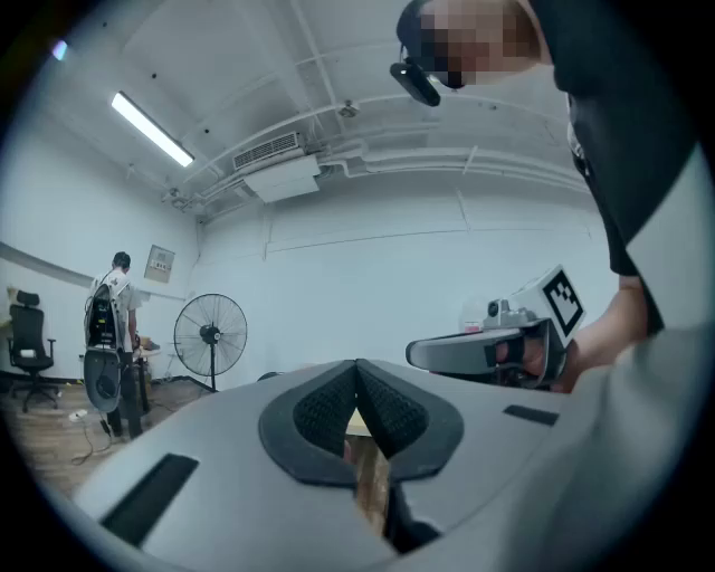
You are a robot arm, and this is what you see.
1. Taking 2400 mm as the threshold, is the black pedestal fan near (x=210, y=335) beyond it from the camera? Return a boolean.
False
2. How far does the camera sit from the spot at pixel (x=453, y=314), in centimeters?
About 163.2 cm from the camera.
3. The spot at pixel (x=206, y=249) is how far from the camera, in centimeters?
260.9 cm.
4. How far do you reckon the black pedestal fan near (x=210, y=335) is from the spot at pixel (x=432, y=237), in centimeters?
Roughly 260.8 cm in a straight line.
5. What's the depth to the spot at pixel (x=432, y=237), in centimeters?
Roughly 186.6 cm.
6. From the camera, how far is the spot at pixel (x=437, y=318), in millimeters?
That's 1654 mm.
